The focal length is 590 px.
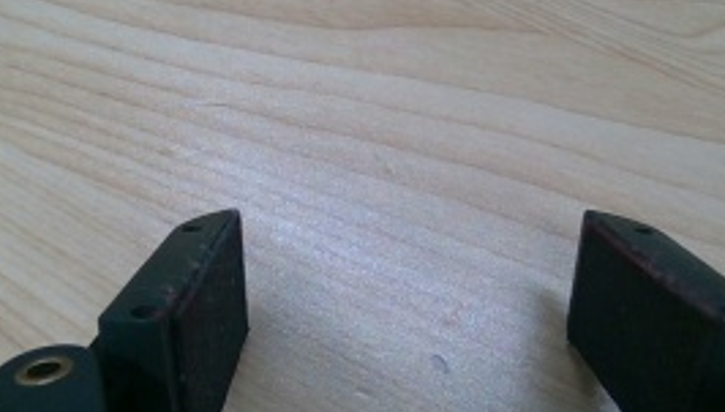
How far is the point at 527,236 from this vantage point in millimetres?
119

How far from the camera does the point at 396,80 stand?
13.9 centimetres

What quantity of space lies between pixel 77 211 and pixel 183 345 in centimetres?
6.8

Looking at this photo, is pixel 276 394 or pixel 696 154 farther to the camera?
pixel 696 154

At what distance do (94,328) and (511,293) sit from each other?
7.8 centimetres

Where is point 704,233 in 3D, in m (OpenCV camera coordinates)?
(0.070, 0.006, 0.120)

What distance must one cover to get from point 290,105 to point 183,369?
80mm

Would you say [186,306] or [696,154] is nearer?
[186,306]

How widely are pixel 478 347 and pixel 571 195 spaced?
0.04m

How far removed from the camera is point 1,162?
0.417 feet

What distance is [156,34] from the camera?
14.6cm

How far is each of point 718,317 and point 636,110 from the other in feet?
0.27

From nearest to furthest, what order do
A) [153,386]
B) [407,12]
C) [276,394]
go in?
[153,386]
[276,394]
[407,12]

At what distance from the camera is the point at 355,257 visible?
4.58 inches

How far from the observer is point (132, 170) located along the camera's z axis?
0.13m

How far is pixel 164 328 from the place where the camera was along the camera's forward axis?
64mm

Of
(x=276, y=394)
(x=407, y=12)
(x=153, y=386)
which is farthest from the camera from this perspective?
(x=407, y=12)

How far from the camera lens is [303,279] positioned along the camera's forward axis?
11.4cm

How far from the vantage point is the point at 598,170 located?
0.418 feet

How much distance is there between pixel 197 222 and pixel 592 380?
0.241 ft

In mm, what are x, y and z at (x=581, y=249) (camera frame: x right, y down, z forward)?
(34, 7, 91)

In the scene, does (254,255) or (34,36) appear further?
(34,36)

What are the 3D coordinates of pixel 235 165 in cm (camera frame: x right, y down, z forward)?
(-2.7, -0.9, 12.7)
